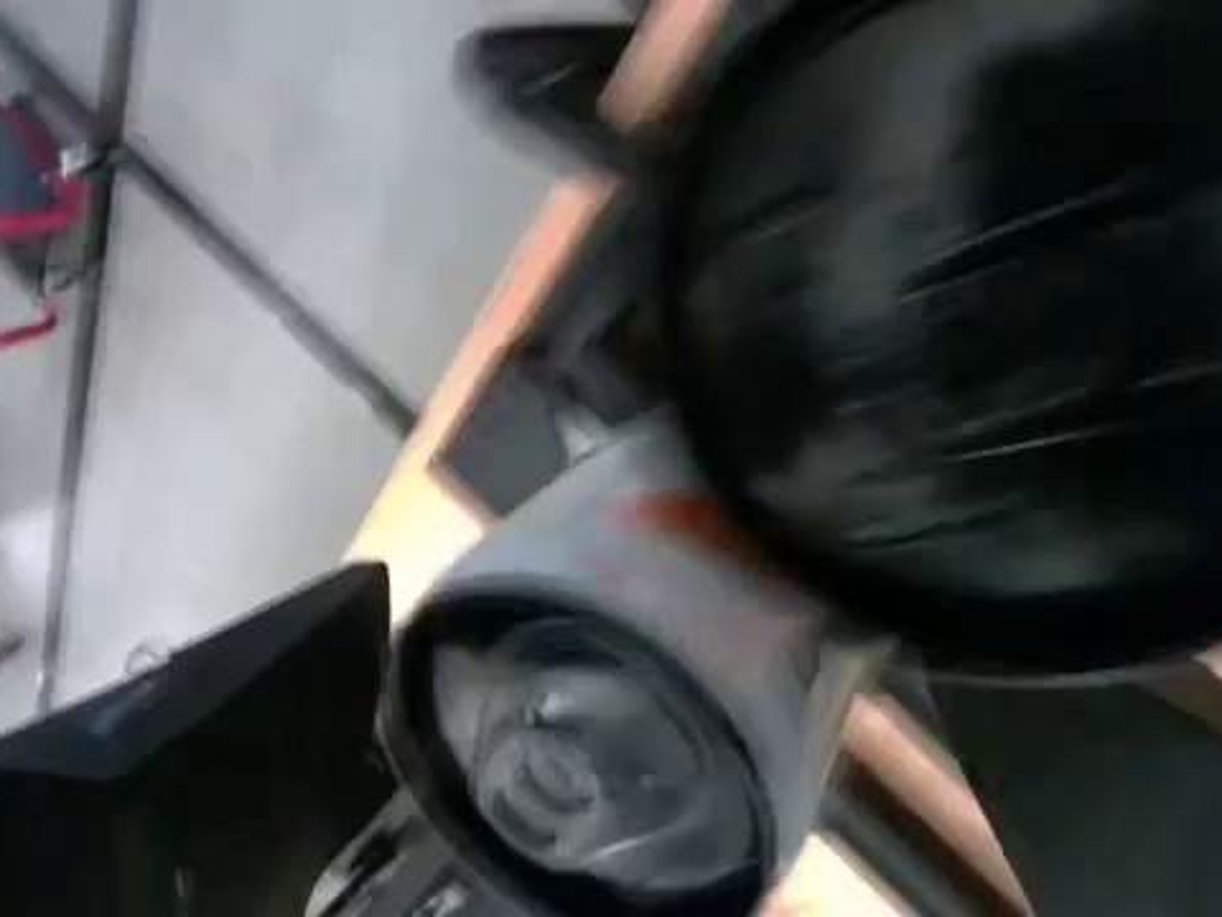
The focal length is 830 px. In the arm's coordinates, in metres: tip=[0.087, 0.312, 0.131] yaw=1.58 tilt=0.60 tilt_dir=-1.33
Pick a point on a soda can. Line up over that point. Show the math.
Soda can: at (581, 739)
Going straight down, the gripper lands at: (638, 610)
Error right in the picture ≈ 0.006 m (measured in the arm's xy plane; from this camera angle, the point appears left of the landing spot)
Error up in the picture ≈ -0.002 m
Picture right, in the arm's axes = (cos(yaw), sin(yaw)) = (cos(1.58), sin(1.58)) = (-0.009, 1.000)
Picture up, in the arm's axes = (-sin(yaw), cos(yaw)) = (-1.000, -0.009)
Move = error right * picture right + error up * picture up = 0.006 * (-0.009, 1.000) + (-0.002) * (-1.000, -0.009) = (0.002, 0.006) m
Goal = tip + move = (0.087, 0.312) + (0.002, 0.006) = (0.089, 0.318) m
Length of the move = sqrt(0.002^2 + 0.006^2) = 0.006 m
Lined up before the move (within 0.02 m)? 0.006 < 0.02, so yes
